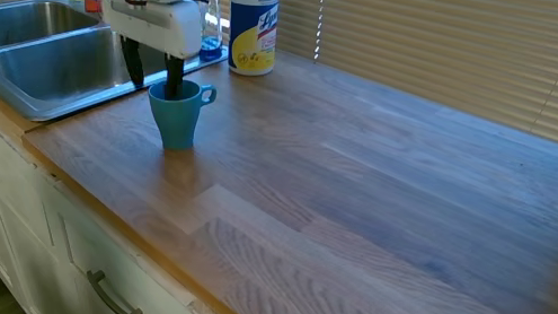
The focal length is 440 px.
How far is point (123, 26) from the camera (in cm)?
69.2
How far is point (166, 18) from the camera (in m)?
0.615
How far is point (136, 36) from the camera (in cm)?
67.8
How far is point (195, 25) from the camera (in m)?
0.610
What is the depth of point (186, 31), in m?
0.601
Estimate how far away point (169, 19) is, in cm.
60.7
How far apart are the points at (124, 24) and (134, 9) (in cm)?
3.9
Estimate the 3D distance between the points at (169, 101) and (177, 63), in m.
0.065
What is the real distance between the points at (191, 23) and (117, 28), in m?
0.162
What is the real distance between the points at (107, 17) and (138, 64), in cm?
8.9
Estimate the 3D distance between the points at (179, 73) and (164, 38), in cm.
6.8
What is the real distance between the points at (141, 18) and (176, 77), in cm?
10.0
